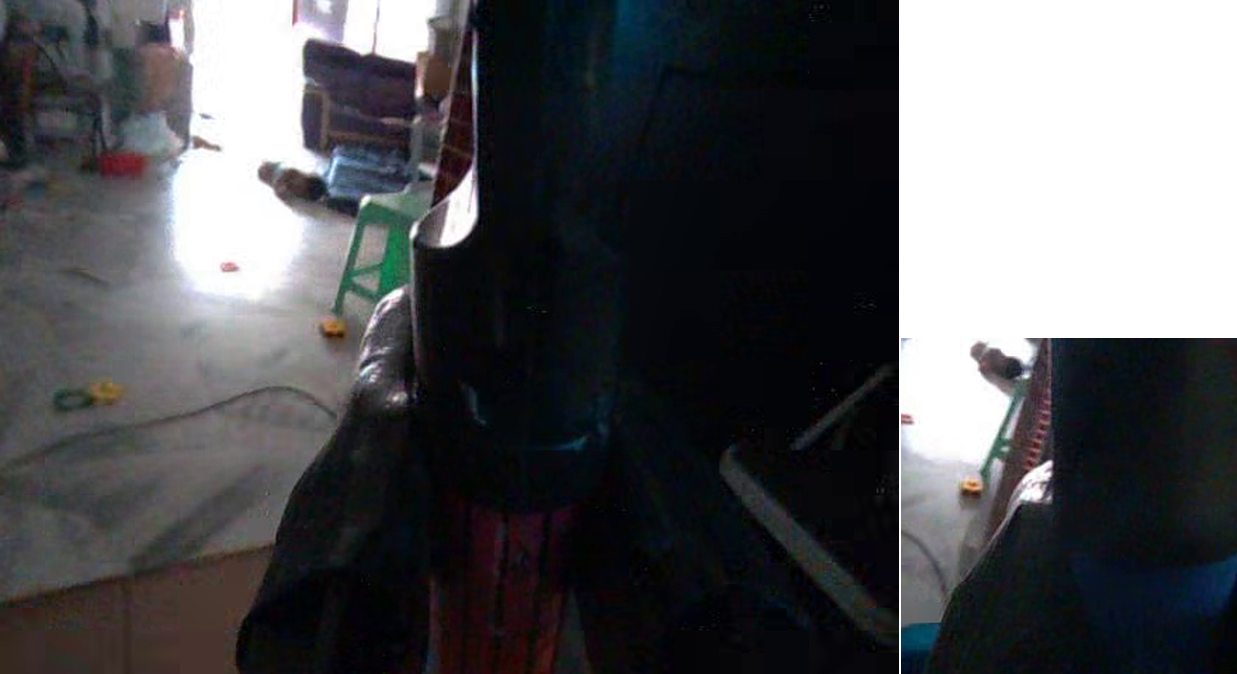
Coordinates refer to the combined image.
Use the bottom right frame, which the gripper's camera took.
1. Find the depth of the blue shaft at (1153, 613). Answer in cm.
about 6.6 cm
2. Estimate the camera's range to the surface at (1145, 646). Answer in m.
about 0.068 m
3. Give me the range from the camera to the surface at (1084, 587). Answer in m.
about 0.067 m
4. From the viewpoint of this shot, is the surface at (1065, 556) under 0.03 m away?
no
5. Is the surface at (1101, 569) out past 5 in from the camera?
no
